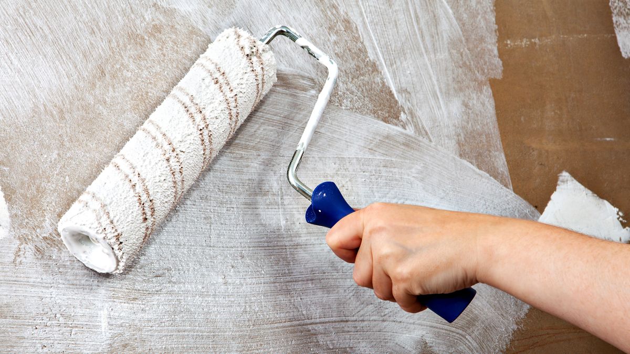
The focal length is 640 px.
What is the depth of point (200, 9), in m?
0.53
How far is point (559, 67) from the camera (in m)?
0.64
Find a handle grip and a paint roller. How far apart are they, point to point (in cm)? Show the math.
Handle grip: at (340, 208), depth ≈ 45.4 cm
Paint roller: at (193, 149), depth ≈ 48.6 cm
Difference across the image ≈ 11.8 cm
Depth difference = 48.6 - 45.4 = 3.2 cm
Total distance = √(difference across the image² + depth difference²) = √(11.8² + 3.2²) = 12.2 cm
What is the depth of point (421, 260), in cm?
41.6
